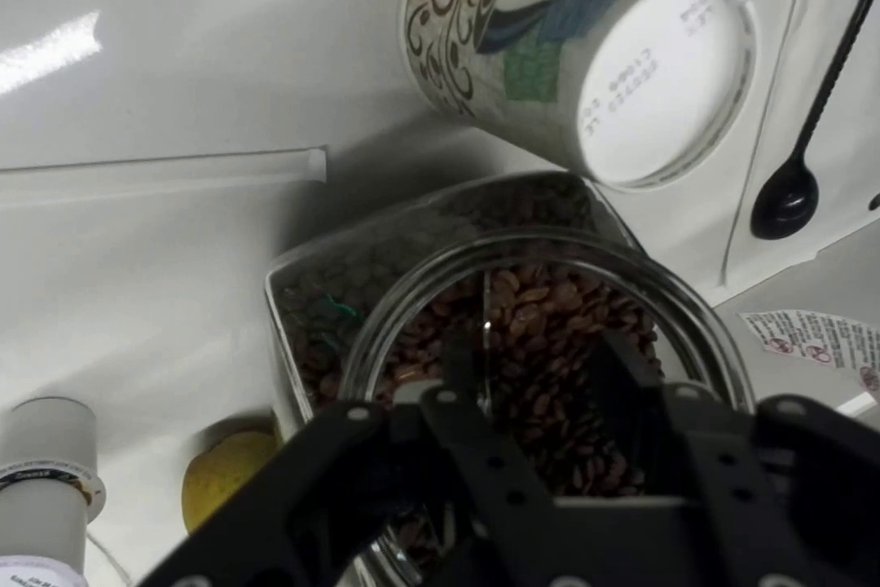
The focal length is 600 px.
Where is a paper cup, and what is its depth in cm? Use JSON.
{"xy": [602, 80], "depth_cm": 16.1}
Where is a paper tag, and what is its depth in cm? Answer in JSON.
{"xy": [833, 341], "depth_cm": 27.6}
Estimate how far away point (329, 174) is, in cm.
26.7
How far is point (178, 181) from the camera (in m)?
0.245
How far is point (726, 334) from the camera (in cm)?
17.8
